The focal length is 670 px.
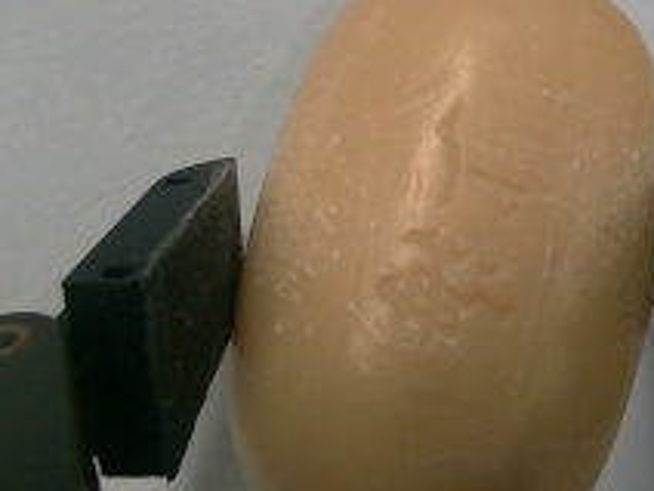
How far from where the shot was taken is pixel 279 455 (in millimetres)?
85

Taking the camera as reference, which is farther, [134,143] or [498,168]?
[134,143]

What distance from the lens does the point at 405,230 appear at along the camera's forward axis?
8.0cm

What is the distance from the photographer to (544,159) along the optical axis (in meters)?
0.081

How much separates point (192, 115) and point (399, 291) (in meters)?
0.061

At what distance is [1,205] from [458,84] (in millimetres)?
84

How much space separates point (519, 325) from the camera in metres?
0.078

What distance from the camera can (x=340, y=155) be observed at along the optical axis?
0.087 m

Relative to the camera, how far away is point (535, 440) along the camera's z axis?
3.05 inches

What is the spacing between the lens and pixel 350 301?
81mm

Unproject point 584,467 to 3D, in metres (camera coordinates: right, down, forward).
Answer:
(0.032, 0.028, 0.081)

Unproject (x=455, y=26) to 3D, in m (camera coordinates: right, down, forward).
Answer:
(0.017, -0.029, 0.088)

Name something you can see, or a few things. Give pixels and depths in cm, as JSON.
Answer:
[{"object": "soap bar", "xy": [455, 270], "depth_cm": 7.8}]

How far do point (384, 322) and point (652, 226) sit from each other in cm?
4.1

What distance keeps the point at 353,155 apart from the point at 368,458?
3.7 cm

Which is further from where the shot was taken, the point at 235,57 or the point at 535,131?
the point at 235,57

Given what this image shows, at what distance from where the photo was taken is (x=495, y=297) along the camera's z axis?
78mm

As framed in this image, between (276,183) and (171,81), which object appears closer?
(276,183)
